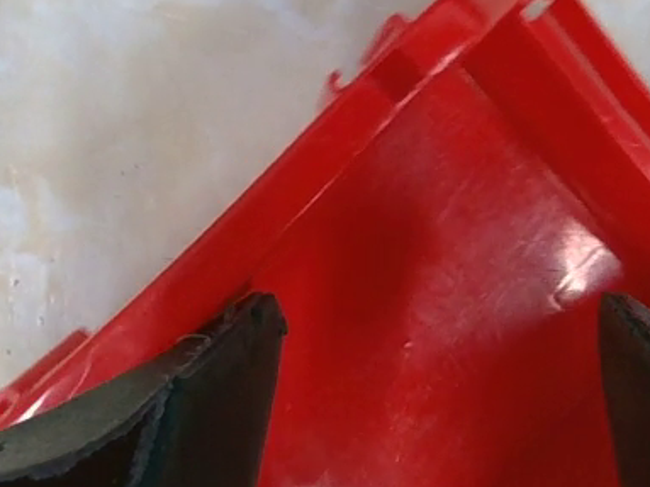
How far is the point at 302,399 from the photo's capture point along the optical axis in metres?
0.196

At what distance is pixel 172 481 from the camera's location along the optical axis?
0.095 meters

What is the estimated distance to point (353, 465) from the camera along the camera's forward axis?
202mm

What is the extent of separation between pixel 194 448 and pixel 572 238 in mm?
128

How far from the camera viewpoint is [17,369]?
19.8 centimetres

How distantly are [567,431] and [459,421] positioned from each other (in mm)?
31

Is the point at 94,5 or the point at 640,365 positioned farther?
the point at 94,5

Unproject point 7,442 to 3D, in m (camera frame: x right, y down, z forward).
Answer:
(-0.033, 0.021, 0.084)

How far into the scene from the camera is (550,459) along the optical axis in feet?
0.653

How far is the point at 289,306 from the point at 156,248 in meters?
0.037

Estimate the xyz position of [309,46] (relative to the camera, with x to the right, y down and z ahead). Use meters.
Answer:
(-0.003, -0.052, 0.193)

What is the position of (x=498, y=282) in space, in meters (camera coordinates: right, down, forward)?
(0.047, 0.011, 0.195)

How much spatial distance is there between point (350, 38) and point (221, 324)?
0.097 metres

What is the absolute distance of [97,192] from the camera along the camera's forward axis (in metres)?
0.194

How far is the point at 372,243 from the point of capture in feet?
0.633

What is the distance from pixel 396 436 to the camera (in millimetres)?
202

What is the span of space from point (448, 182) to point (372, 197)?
20mm

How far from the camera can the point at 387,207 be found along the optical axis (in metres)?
0.192

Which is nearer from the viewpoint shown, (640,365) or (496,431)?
(640,365)

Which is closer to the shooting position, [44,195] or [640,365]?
[640,365]
